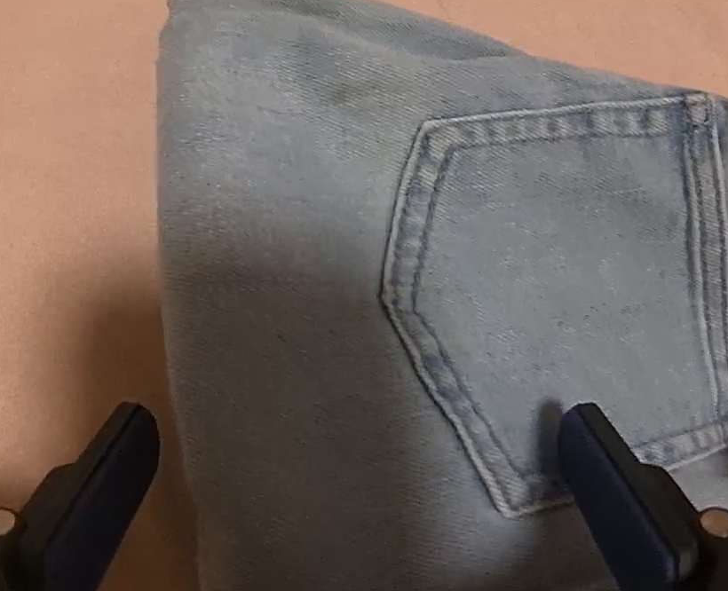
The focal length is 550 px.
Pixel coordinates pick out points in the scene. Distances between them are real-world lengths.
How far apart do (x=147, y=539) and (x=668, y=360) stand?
14.0cm

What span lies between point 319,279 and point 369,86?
0.192ft

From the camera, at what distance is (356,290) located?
12.8cm

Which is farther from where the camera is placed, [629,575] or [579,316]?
[579,316]

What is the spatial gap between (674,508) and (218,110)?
5.46 inches

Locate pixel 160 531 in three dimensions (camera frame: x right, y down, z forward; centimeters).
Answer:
(-4.4, 5.2, 10.5)

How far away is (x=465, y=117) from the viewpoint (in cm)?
14.5

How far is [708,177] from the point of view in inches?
5.68

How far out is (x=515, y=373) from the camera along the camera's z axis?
128mm

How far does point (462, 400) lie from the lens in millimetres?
124

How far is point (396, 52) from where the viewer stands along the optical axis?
0.499ft

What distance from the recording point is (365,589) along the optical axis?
0.358ft

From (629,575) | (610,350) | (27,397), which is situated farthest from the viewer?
(610,350)

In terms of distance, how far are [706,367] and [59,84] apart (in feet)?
0.679

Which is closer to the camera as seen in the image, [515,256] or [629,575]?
[629,575]

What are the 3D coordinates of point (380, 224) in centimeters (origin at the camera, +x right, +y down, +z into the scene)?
(0.4, -1.7, 13.3)

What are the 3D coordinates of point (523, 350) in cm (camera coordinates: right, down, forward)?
(3.9, 1.4, 13.0)

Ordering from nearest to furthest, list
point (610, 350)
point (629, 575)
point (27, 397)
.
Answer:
1. point (629, 575)
2. point (27, 397)
3. point (610, 350)

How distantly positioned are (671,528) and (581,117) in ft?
0.394

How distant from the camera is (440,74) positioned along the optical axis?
150 millimetres

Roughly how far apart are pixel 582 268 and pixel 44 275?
13.7cm

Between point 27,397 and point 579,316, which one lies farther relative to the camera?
point 579,316

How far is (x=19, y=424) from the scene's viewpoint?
10.4cm
